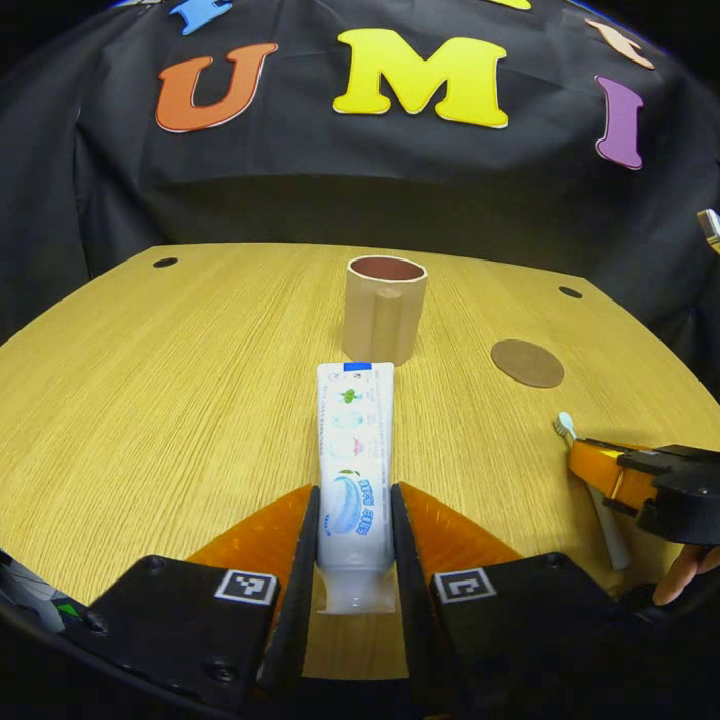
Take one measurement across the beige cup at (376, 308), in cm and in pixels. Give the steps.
Real span ≈ 6.8 cm
Edges: (345, 306), (419, 313)
Span in pixels = sqrt((419 - 345)^2 + (313 - 306)^2) = 74 px
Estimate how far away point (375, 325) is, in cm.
28.2
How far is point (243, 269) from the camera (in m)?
0.525
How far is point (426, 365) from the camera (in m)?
0.326
